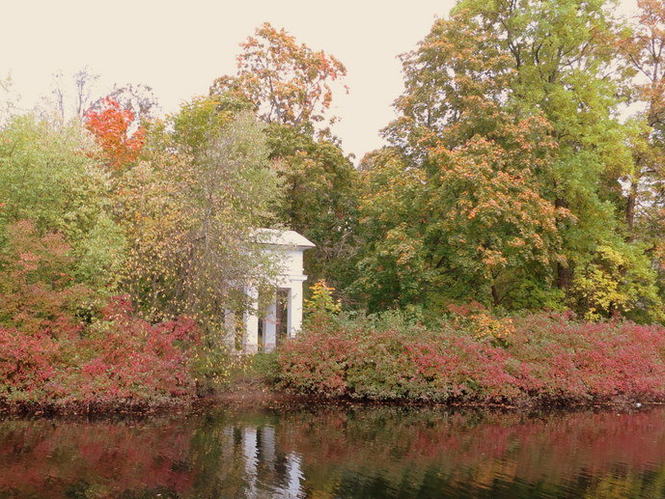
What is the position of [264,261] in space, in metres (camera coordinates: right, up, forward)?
(-1.78, -0.32, 13.79)

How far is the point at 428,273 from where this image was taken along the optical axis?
1768 centimetres

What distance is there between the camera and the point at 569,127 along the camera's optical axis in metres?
19.9

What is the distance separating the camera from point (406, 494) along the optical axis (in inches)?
300

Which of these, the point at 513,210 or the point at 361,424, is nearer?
the point at 361,424

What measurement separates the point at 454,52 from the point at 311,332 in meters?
11.5

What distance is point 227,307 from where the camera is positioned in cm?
1326

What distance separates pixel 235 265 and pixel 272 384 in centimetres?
399

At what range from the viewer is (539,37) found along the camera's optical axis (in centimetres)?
2067

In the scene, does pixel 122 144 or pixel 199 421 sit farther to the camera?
pixel 122 144

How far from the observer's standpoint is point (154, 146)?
15.6 metres

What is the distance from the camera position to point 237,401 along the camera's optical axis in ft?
45.8

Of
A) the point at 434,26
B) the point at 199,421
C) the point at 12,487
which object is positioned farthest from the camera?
the point at 434,26

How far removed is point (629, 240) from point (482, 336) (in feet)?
30.3

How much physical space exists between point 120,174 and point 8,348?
7573mm

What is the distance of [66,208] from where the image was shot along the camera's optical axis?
1390 cm

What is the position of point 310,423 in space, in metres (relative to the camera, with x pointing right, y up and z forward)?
(-0.53, -4.08, 12.22)

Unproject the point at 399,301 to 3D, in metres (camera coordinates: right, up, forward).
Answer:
(2.49, -2.03, 20.60)

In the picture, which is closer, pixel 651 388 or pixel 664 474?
pixel 664 474

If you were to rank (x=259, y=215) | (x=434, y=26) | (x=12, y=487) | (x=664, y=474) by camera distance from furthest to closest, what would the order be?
(x=434, y=26) → (x=259, y=215) → (x=664, y=474) → (x=12, y=487)

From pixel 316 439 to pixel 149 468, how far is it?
3727 millimetres

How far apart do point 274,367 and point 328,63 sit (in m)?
16.1

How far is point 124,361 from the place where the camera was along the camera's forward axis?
472 inches
